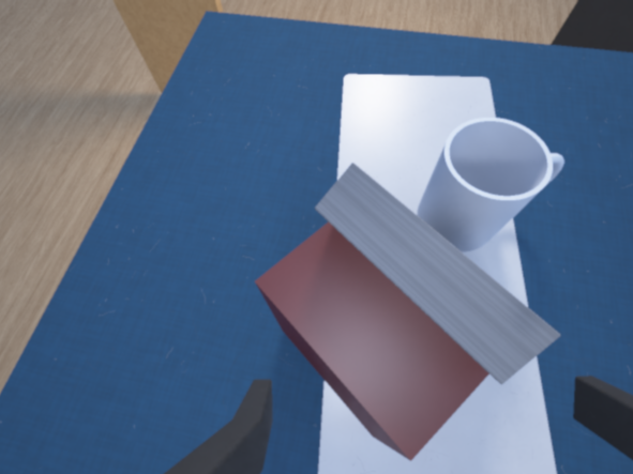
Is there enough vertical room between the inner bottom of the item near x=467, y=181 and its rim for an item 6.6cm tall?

yes

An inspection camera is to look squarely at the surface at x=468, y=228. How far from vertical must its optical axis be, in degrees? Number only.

89

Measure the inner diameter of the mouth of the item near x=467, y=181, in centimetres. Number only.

8.9

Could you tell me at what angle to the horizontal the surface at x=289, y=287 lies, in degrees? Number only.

0

